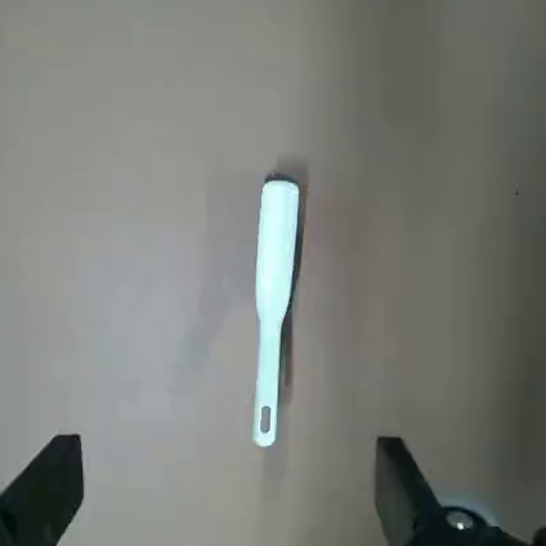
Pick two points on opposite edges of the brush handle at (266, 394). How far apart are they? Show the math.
Actual span ≈ 12.7 cm
Edge pixels: (263, 446), (271, 325)
Span in the image = √((271 - 263)² + (446 - 325)²) = 121 px
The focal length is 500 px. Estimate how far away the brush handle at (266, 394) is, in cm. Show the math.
Depth = focal length × actual span / span in the image = 500 × 12.7 / 121 = 52.5 cm
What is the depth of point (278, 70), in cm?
54.6
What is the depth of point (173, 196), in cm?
56.7
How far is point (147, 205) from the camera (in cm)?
56.9
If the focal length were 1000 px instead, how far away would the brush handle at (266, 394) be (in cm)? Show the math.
Depth = focal length × actual span / span in the image = 1000 × 12.7 / 121 = 105.0 cm
